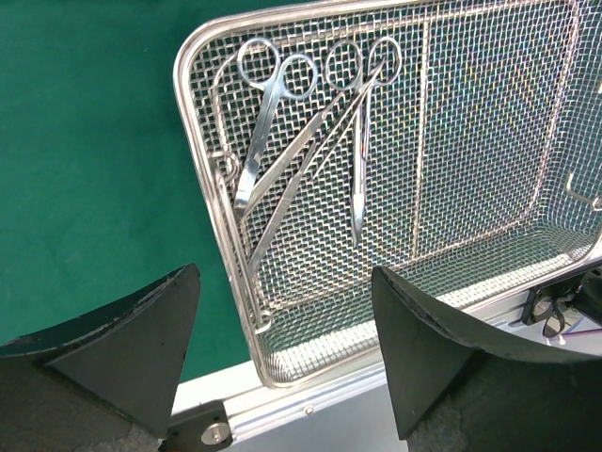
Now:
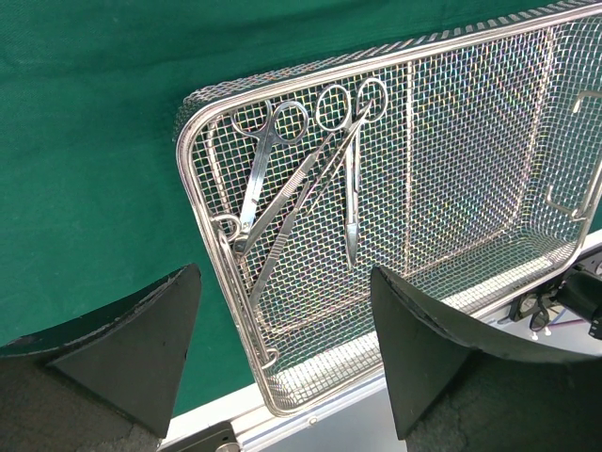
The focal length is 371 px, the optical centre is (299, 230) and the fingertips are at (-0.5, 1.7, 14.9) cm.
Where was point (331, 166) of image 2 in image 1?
[338, 129]
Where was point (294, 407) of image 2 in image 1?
[288, 381]
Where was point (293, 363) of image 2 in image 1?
[290, 341]
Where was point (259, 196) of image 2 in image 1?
[262, 153]
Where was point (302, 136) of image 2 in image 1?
[310, 93]
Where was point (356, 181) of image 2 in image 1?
[364, 148]
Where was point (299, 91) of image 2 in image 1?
[309, 44]
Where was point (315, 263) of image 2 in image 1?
[318, 234]
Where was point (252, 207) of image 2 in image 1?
[255, 165]
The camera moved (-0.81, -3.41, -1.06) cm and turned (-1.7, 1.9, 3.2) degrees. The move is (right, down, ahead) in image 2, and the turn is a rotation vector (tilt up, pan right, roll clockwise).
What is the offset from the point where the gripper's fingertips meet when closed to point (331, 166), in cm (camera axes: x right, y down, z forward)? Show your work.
Same point in image 1: (338, 129)
Lens distortion: small
With the camera's turn undone = (338, 129) rotated by (1.7, -1.9, -3.2) degrees = (320, 116)
Disparity in y = 116 − 166 = -50 px
Pixels from centre = 116 − 230 = -114 px
Depth = (focal length × move down − pixels from centre × move ahead) / disparity = (371 × (-3.41) − (-114) × (-1.06)) / (-50) = (-1265.11 − 120.84) / (-50) = -1385.95 / (-50) = 27.7 cm
Right of the camera = (x − centre x) × depth / focal length = (331 − 299) × 27.7 / 371 = 2.4 cm
Down from the camera = (y − centre y) × depth / focal length = (166 − 230) × 27.7 / 371 = -4.8 cm
Offset = (right, down, depth) − fingertips = (2.4, -4.8, 27.7) − (-0.5, 1.7, 14.9) = (2.9, -6.5, 12.8) cm
Would closing now pinch that exact spot? no
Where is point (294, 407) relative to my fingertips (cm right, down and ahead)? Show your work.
Same point in image 1: (288, 381)
Lens distortion: small
With the camera's turn undone = (288, 381) rotated by (1.7, -1.9, -3.2) degrees = (284, 369)
Disparity in y = 369 − 407 = -38 px
Pixels from centre = 369 − 230 = 139 px
Depth = (focal length × move down − pixels from centre × move ahead) / disparity = (371 × (-3.41) − 139 × (-1.06)) / (-38) = (-1265.11 − (-147.34)) / (-38) = -1117.77 / (-38) = 29.4 cm
Right of the camera ≈ -0.3 cm
Down from the camera ≈ 14.2 cm
Offset = (right, down, depth) − fingertips = (-0.3, 14.2, 29.4) − (-0.5, 1.7, 14.9) = (0.2, 12.5, 14.5) cm
Would closing now pinch that exact spot? no
